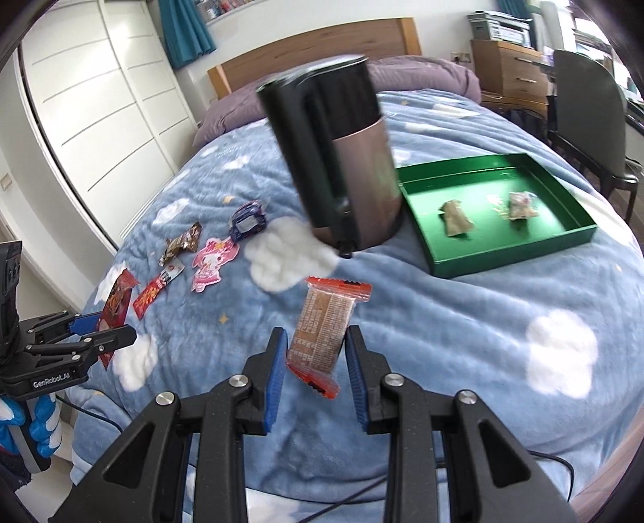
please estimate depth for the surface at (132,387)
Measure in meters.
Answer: I'd say 0.272 meters.
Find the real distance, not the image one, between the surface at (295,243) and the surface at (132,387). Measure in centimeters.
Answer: About 34.4 centimeters, straight-line.
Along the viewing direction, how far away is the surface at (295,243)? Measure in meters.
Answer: The surface at (295,243) sits about 0.356 meters away.
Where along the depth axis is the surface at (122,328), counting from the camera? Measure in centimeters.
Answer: 15.5 centimeters, roughly.
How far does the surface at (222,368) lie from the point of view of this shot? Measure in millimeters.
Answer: Roughly 260 millimeters.
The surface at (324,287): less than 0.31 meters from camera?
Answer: yes
